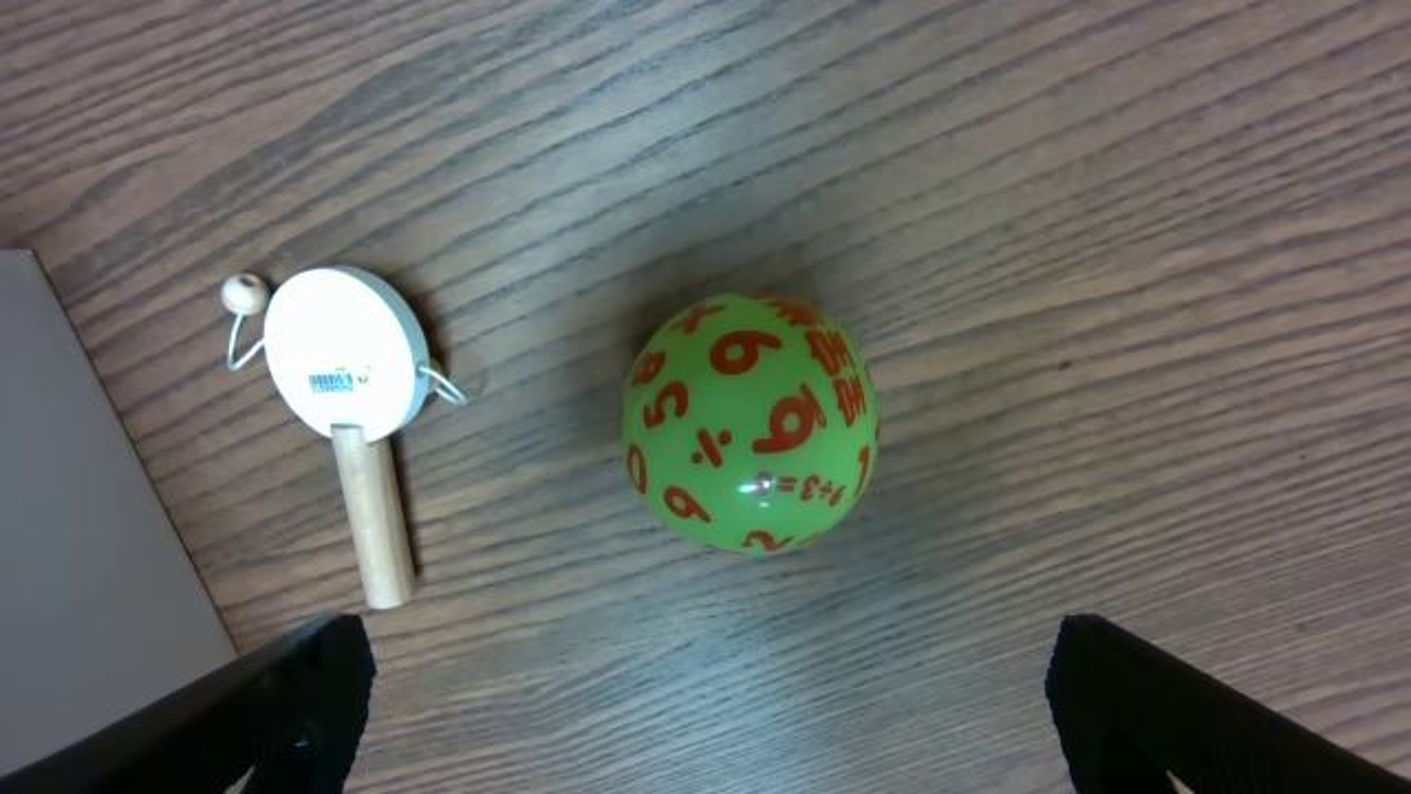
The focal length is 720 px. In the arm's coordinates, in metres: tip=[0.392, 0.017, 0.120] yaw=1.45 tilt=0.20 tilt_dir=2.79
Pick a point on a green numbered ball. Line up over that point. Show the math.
Green numbered ball: pixel (752, 398)
Where the gripper would land: (687, 485)
Error right in the image ≈ 0.014 m
Error up in the image ≈ 0.019 m
Image right, in the arm's axes = (cos(yaw), sin(yaw)) = (cos(1.45), sin(1.45)) = (0.121, 0.993)
Image up, in the arm's axes = (-sin(yaw), cos(yaw)) = (-0.993, 0.121)
Move = error right · image right + error up · image up = 0.014 · (0.121, 0.993) + 0.019 · (-0.993, 0.121) = (-0.017, 0.016) m
Target = tip + move = (0.392, 0.017) + (-0.017, 0.016) = (0.375, 0.033) m
Length of the move = √((-0.017)² + 0.016²) = 0.023 m
Lined up before moving (within 0.02 m)? 0.023 ≥ 0.02, so no
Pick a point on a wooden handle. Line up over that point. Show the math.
Wooden handle: pixel (364, 459)
Where the gripper would land: (687, 485)
Error right in the image ≈ -0.092 m
Error up in the image ≈ -0.011 m (measured parallel to the ground, though from here the point appears above the landing spot)
Image right, in the arm's axes = (cos(yaw), sin(yaw)) = (cos(1.45), sin(1.45)) = (0.121, 0.993)
Image up, in the arm's axes = (-sin(yaw), cos(yaw)) = (-0.993, 0.121)
Move = error right · image right + error up · image up = -0.092 · (0.121, 0.993) + (-0.011) · (-0.993, 0.121) = (0.000, -0.093) m
Target = tip + move = (0.392, 0.017) + (0.000, -0.093) = (0.392, -0.076) m
Length of the move = √(0.000² + (-0.093)²) = 0.093 m
Lined up before moving (within 0.02 m)? 0.093 ≥ 0.02, so no
